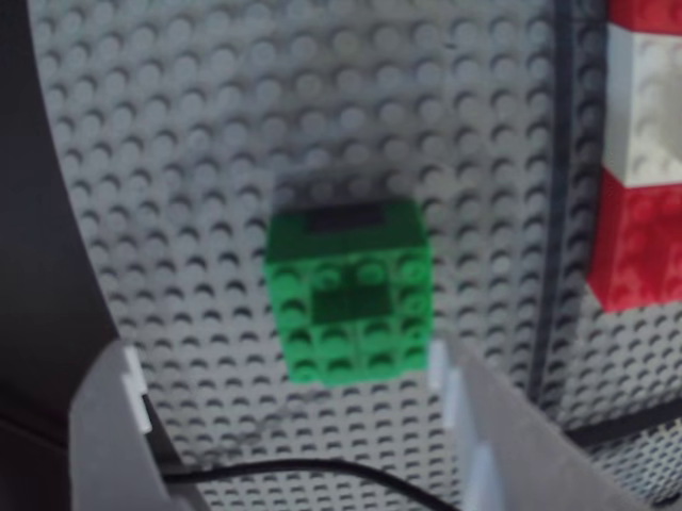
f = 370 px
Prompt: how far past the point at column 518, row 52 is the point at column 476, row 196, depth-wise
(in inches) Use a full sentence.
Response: Subtracting the depth of the point at column 518, row 52 from that of the point at column 476, row 196 gives 0.8 in.

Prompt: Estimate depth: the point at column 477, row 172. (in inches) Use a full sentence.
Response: The point at column 477, row 172 sits 5.1 in from the camera.

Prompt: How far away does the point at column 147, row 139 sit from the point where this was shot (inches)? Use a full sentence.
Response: The point at column 147, row 139 lies at roughly 4.8 in from the camera.

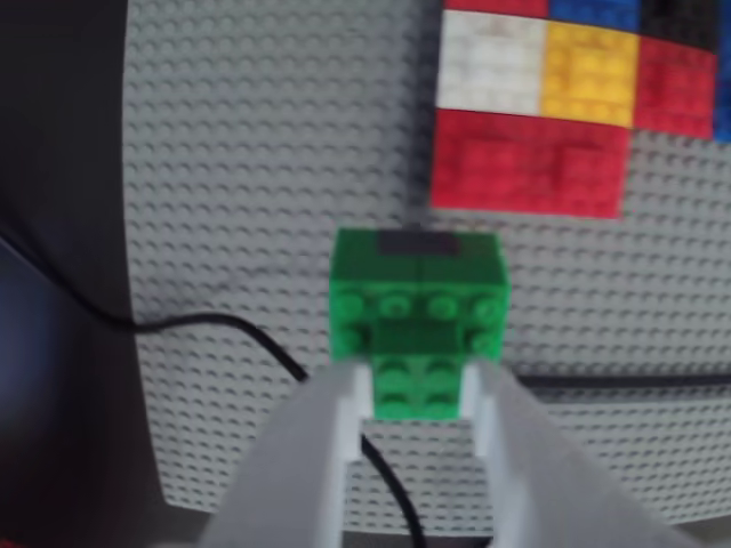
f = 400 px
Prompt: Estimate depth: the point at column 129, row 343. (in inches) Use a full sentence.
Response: The point at column 129, row 343 sits 8.1 in from the camera.

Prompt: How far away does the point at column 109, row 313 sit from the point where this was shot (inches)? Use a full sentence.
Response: The point at column 109, row 313 lies at roughly 7.9 in from the camera.

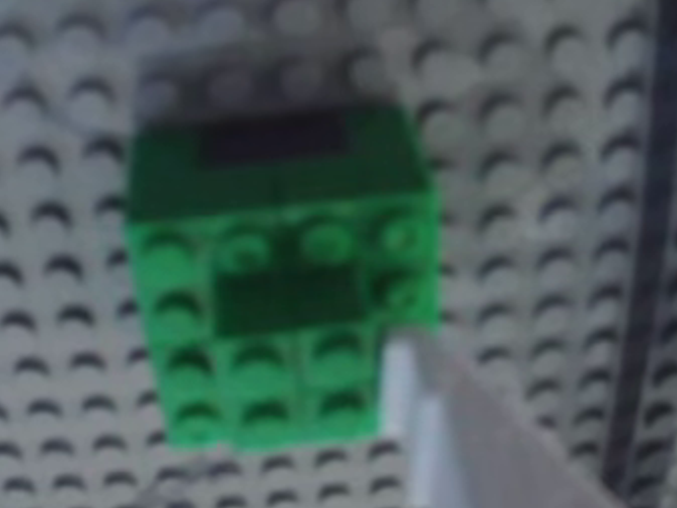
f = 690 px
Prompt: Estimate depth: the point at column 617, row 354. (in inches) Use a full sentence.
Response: The point at column 617, row 354 sits 7.2 in from the camera.

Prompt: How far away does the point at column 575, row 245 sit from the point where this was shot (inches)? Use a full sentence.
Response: The point at column 575, row 245 lies at roughly 6.4 in from the camera.

